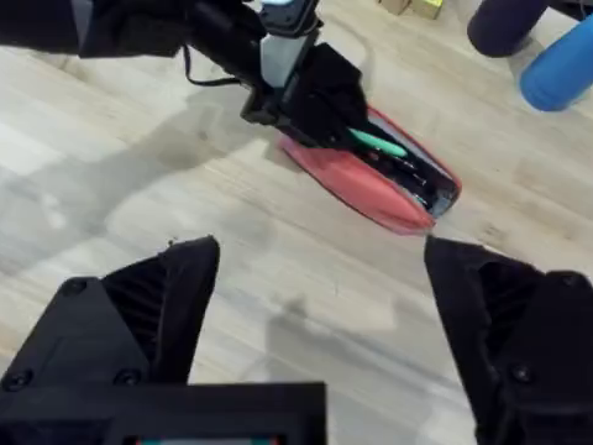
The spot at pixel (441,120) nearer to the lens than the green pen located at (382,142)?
no
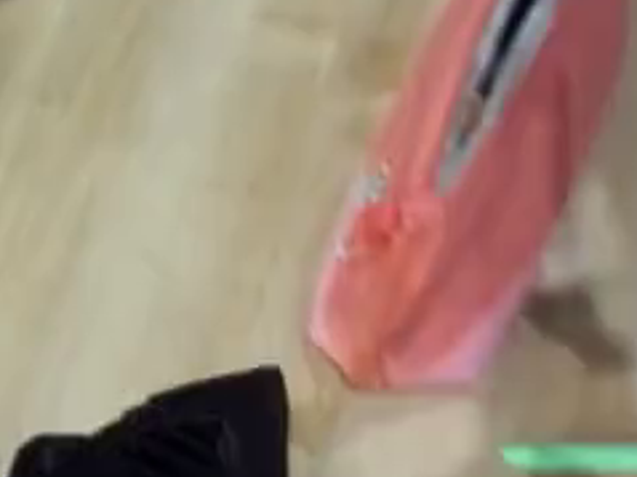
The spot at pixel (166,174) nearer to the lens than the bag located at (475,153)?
no
